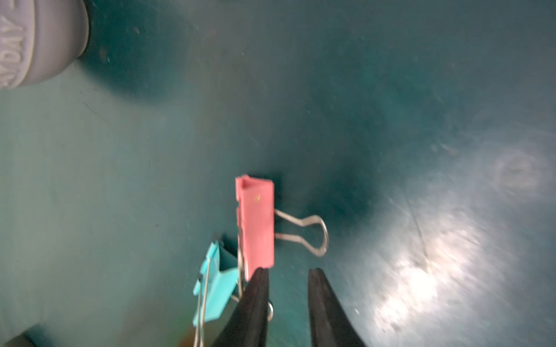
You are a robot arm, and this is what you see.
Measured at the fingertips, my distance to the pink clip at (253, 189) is 2 in.
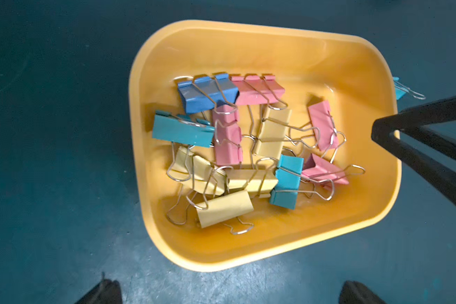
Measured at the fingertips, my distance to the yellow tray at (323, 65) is 9 in.
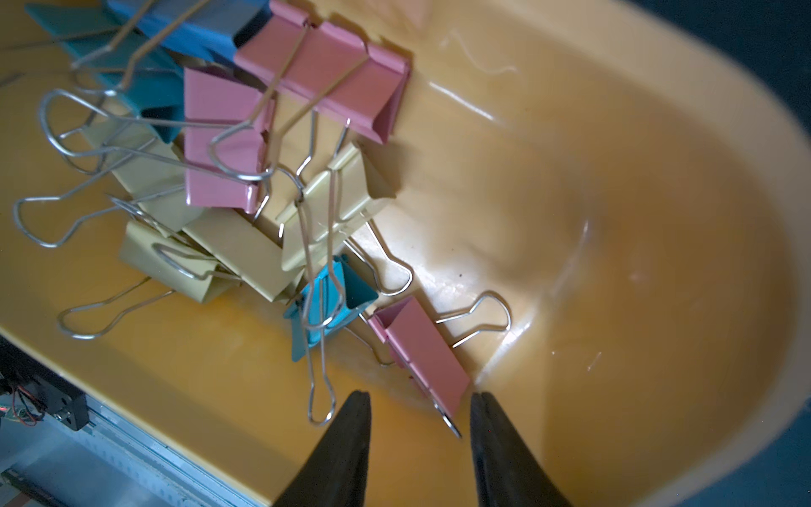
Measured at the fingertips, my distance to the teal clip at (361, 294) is 2 in.
